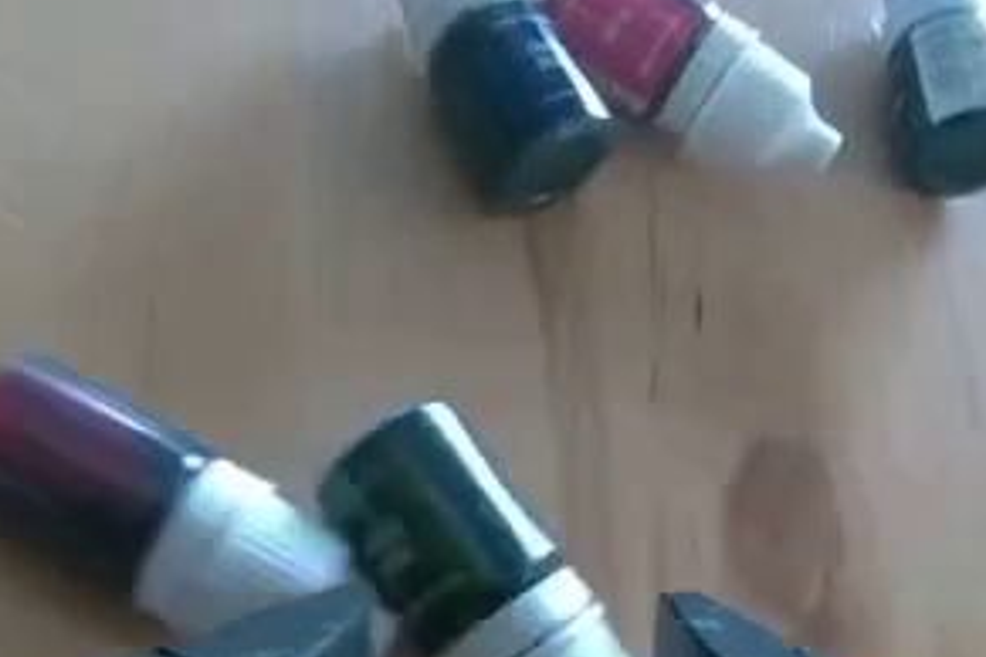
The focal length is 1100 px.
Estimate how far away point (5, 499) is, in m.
0.109
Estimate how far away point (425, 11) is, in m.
0.154
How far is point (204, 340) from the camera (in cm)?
13.5
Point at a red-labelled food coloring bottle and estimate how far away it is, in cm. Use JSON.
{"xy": [692, 76], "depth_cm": 15.6}
